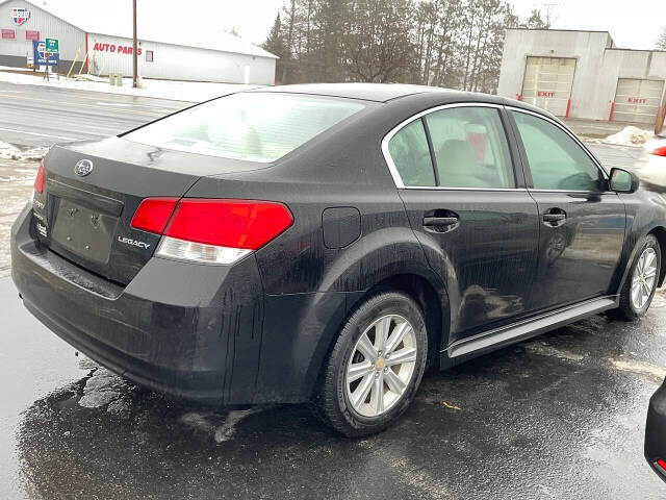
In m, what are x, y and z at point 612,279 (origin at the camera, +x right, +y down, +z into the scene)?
(1.93, 0.20, 4.51)

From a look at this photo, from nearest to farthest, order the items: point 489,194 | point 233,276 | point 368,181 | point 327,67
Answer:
point 233,276, point 368,181, point 489,194, point 327,67

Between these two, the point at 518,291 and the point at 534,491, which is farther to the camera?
the point at 518,291

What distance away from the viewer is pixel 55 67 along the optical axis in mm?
46875

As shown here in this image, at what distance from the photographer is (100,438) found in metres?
2.89

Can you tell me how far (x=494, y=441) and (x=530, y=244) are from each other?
112 cm

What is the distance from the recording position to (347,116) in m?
3.14

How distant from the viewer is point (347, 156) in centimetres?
291

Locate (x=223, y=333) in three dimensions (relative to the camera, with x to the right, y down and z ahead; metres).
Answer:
(-0.42, 0.32, 2.48)

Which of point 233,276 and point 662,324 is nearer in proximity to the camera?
point 233,276

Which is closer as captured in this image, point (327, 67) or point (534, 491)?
point (534, 491)

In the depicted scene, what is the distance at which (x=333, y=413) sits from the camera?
2.87 meters

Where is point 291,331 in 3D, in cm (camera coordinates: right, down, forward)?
(-17, 33, 263)

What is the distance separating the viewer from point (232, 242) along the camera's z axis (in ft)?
8.13

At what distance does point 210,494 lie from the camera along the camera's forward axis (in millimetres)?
2555

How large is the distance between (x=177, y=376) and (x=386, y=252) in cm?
102

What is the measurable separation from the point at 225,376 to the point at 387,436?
97cm

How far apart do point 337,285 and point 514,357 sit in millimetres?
1942

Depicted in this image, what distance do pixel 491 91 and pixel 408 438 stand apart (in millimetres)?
68569

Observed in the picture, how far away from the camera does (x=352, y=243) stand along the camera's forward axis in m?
2.77

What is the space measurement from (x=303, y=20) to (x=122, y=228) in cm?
7938

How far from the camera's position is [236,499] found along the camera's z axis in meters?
2.54

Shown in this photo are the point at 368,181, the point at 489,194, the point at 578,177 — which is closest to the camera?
the point at 368,181
